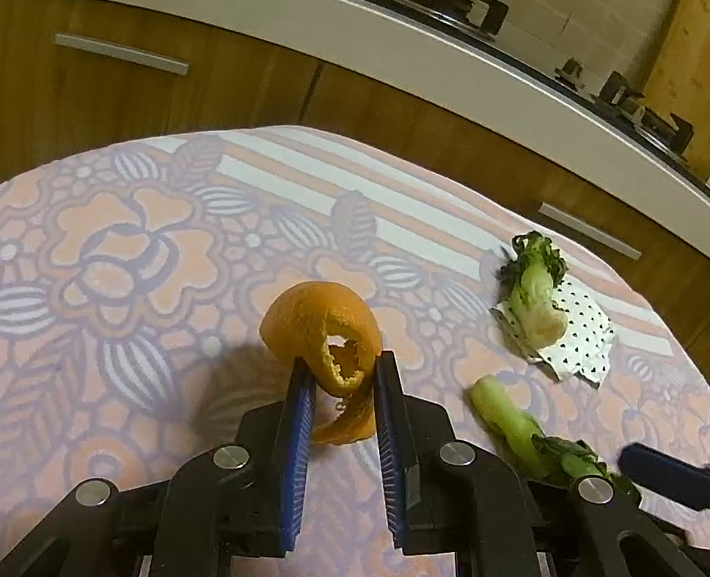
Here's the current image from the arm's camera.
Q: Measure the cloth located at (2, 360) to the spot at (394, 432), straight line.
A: 13.5cm.
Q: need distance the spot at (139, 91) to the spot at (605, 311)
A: 43.5cm.
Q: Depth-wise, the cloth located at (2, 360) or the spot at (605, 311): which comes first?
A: The cloth located at (2, 360).
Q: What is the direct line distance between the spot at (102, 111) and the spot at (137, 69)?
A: 6.0cm.
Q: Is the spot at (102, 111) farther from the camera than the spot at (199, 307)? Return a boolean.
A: True
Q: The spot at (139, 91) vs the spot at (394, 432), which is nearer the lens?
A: The spot at (394, 432).
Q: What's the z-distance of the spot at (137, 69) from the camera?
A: 32.8cm.
